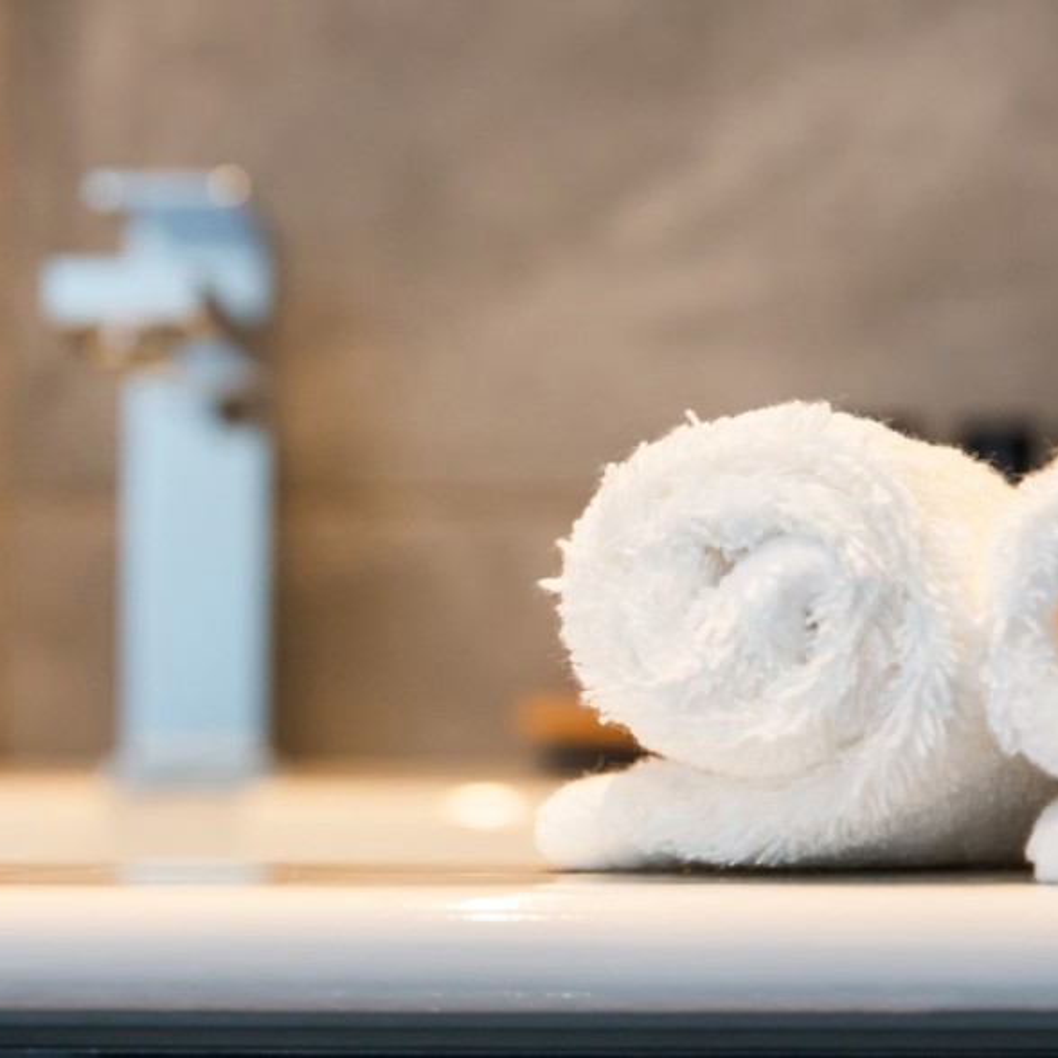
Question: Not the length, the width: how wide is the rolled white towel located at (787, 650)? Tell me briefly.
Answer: 84 mm or so.

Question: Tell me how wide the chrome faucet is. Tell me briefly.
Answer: Something like 48 mm.

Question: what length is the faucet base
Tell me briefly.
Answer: 51 mm, roughly.

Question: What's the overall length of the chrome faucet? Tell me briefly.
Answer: around 187 mm

